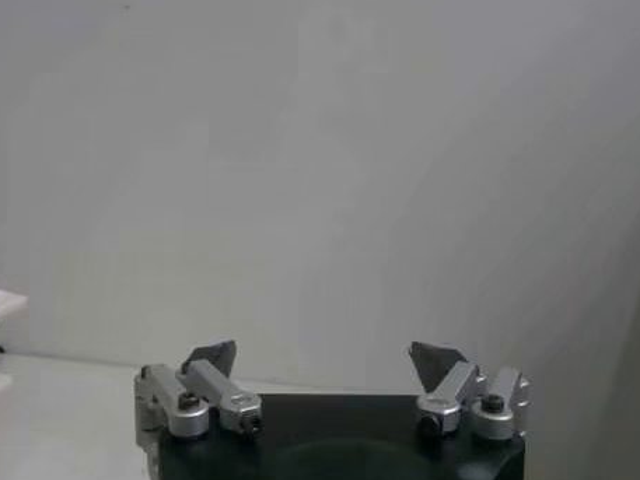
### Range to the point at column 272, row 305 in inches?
About 23.8 in from the camera.

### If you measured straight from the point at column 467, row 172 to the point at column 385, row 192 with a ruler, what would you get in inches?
They're about 4.0 in apart.

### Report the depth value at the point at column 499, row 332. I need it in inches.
Maybe 24.1 in.

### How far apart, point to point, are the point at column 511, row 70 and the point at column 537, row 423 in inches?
Looks like 18.4 in.

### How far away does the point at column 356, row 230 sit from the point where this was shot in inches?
Roughly 23.0 in from the viewpoint.

